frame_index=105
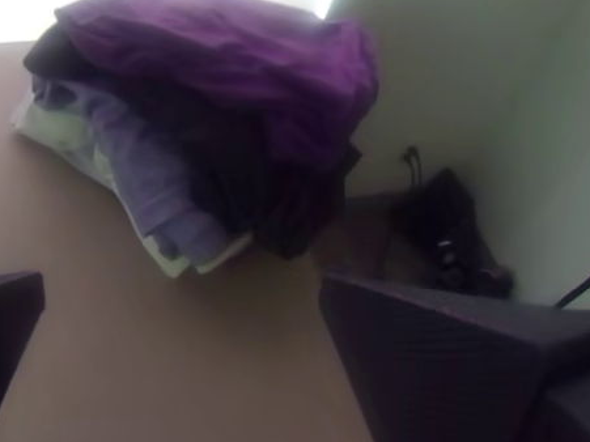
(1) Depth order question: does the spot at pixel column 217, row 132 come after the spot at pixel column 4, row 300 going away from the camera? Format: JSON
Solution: {"result": true}
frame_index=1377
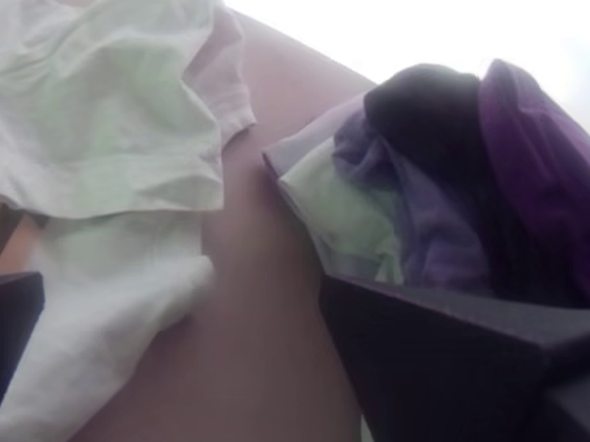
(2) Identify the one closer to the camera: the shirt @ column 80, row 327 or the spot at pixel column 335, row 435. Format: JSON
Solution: {"result": "shirt @ column 80, row 327"}
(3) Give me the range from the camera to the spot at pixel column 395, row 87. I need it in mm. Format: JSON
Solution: {"result_mm": 229}
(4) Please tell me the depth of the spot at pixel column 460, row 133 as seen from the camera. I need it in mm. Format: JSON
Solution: {"result_mm": 213}
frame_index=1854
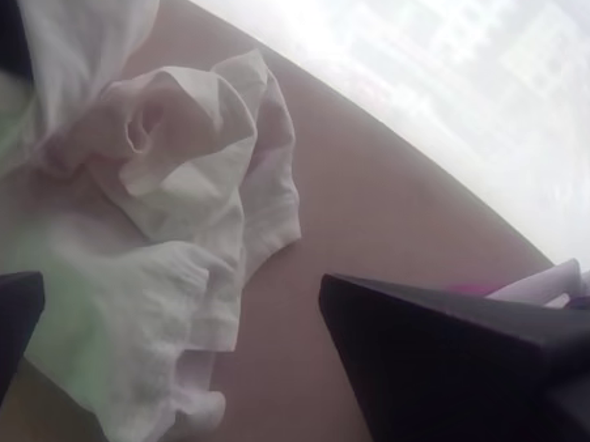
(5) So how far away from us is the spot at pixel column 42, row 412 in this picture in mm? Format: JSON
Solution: {"result_mm": 228}
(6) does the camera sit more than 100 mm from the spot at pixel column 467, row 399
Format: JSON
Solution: {"result": false}
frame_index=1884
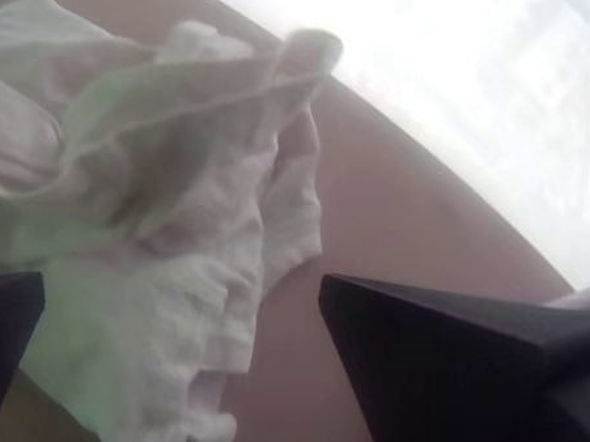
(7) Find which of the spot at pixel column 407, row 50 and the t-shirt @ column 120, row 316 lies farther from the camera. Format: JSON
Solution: {"result": "spot at pixel column 407, row 50"}
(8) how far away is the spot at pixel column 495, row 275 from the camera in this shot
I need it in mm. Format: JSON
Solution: {"result_mm": 373}
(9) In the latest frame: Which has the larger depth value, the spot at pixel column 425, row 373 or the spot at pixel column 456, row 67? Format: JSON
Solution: {"result": "spot at pixel column 456, row 67"}
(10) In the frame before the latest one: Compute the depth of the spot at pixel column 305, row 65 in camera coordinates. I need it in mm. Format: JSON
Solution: {"result_mm": 431}
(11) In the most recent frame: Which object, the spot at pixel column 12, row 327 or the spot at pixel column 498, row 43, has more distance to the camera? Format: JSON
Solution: {"result": "spot at pixel column 498, row 43"}
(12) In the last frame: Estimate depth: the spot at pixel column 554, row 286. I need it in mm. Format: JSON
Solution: {"result_mm": 399}
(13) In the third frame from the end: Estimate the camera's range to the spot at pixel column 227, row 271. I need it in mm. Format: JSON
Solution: {"result_mm": 281}
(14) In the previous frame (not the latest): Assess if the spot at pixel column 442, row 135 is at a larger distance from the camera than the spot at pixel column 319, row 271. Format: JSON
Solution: {"result": true}
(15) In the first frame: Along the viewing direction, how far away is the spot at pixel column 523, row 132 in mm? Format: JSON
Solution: {"result_mm": 1459}
